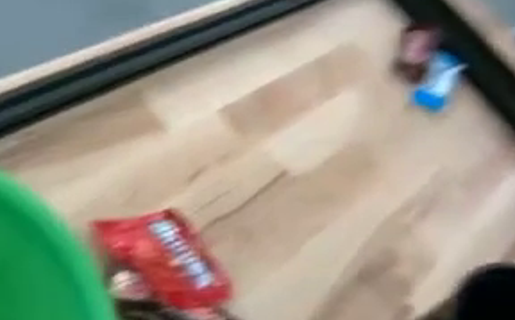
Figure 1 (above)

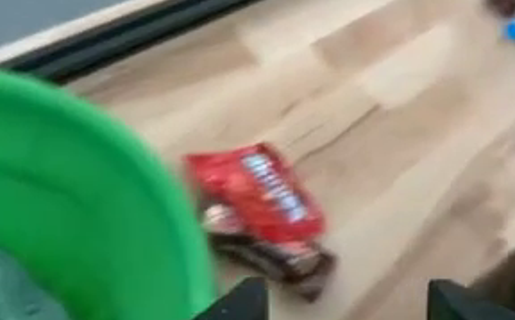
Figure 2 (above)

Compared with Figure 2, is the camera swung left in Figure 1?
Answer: no
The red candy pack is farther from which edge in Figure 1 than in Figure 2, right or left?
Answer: right
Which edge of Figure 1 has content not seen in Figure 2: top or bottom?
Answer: top
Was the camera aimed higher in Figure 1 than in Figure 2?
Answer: yes
